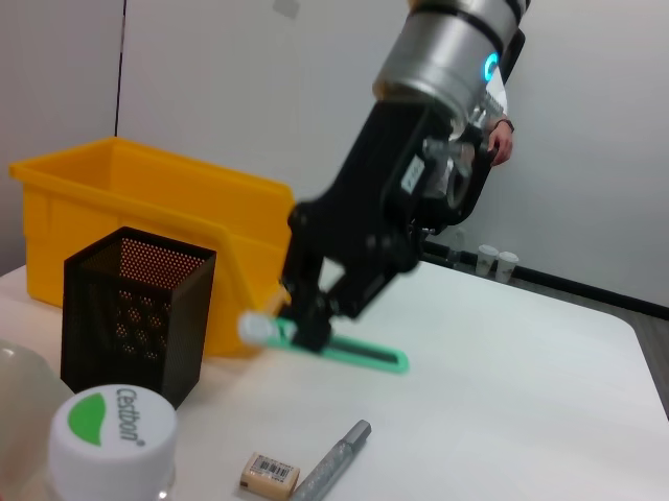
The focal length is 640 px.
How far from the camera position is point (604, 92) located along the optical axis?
248.5 centimetres

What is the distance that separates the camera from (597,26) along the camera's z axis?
239.1 centimetres

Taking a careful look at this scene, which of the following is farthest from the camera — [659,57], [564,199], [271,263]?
[564,199]

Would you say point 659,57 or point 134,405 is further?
point 659,57

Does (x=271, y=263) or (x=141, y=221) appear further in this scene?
(x=271, y=263)

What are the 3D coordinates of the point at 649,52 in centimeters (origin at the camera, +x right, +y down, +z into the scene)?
(120.9, -75.0, 240.1)

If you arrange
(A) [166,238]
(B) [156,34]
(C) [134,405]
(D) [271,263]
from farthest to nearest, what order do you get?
(B) [156,34], (D) [271,263], (A) [166,238], (C) [134,405]

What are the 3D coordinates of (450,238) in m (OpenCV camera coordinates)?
(0.568, -0.065, 2.922)

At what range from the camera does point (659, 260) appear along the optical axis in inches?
108.12

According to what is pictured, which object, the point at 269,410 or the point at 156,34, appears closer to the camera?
the point at 269,410

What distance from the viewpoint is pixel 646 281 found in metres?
2.795

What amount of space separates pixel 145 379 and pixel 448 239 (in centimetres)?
261.6

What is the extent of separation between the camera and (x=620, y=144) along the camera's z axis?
2.560 m

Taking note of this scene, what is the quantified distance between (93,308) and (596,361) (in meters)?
0.487

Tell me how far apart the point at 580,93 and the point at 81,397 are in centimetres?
264.0

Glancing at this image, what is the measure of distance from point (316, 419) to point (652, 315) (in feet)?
9.730

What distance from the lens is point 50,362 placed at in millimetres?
472

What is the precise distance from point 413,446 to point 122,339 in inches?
8.57

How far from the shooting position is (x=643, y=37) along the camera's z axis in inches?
93.79

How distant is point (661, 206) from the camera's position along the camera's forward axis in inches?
104.01

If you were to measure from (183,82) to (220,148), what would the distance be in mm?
94

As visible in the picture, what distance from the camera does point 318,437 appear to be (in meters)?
0.450

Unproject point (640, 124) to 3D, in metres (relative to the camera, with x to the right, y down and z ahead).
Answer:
(1.229, -0.502, 2.517)
